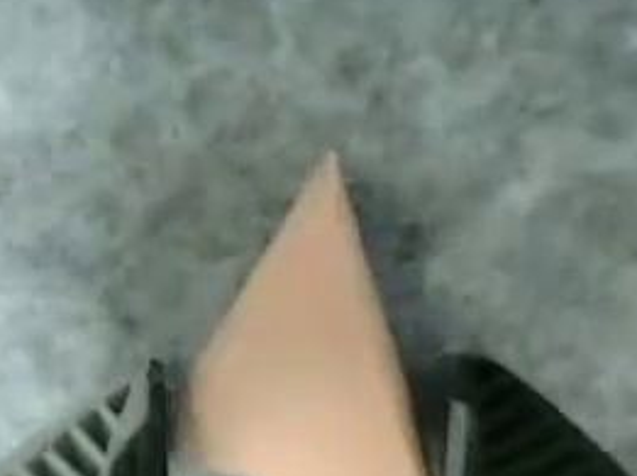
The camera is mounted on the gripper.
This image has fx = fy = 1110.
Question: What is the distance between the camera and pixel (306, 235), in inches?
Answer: 4.4 in

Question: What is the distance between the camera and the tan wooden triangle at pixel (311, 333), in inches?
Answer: 4.5 in

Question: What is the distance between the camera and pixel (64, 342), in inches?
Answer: 4.8 in

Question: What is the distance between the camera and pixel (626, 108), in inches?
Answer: 4.5 in

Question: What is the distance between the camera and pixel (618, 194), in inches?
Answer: 4.7 in

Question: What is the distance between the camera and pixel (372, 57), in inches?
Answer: 4.3 in

